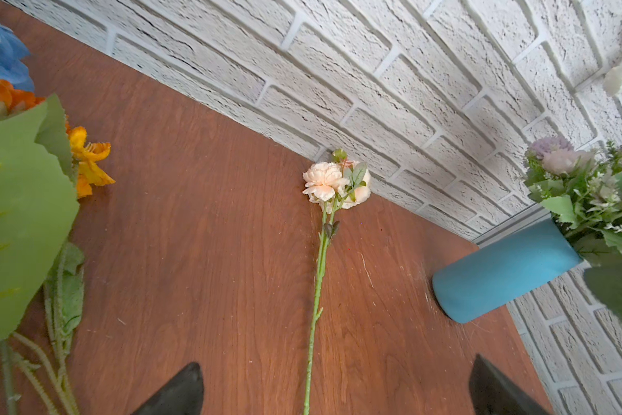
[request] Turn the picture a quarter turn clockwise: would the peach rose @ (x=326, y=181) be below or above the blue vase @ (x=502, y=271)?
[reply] above
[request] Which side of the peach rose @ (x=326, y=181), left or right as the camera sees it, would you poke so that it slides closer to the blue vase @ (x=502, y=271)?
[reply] left
